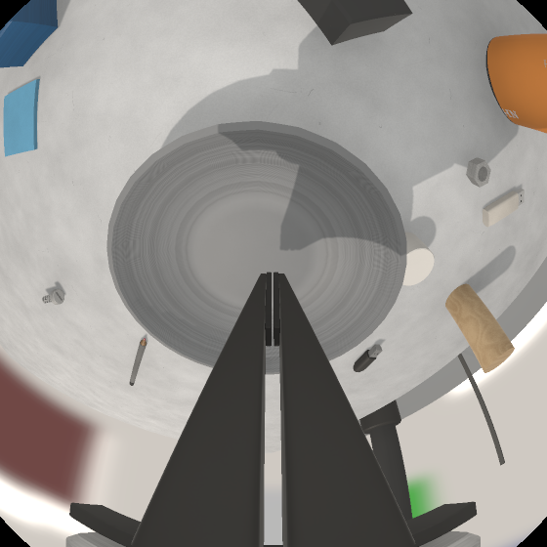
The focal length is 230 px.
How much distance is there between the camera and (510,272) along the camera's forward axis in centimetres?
14.7

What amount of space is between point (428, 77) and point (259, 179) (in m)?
0.11

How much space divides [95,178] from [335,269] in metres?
0.16

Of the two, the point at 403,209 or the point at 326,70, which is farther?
the point at 403,209

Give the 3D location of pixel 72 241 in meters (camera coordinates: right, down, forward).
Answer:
(-0.154, -0.024, 0.126)

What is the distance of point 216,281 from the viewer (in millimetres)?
144

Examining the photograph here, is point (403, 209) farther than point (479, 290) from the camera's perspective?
No

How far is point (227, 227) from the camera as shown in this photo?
12.1cm

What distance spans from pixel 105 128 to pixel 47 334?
0.32m

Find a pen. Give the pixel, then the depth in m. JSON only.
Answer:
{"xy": [138, 360], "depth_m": 0.206}

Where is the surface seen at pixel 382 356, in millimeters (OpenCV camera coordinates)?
(116, 88, 212)

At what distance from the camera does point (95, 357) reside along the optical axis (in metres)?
0.23

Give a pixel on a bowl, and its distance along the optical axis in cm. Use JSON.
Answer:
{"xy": [250, 227], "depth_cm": 12.1}

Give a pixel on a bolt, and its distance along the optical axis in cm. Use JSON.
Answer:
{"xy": [55, 297], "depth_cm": 14.5}

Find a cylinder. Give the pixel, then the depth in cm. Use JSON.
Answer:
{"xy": [417, 260], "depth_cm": 11.5}

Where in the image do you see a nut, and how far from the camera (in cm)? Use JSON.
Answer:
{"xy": [474, 172], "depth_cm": 9.1}

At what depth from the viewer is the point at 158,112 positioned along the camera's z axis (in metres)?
0.08

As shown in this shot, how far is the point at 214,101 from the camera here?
0.08 meters

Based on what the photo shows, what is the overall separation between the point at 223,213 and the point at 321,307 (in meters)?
0.09

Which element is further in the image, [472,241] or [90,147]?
[472,241]

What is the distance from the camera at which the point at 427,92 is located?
0.07 meters

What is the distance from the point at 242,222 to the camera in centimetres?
12.0

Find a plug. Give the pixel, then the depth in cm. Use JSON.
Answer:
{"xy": [367, 358], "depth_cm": 19.4}
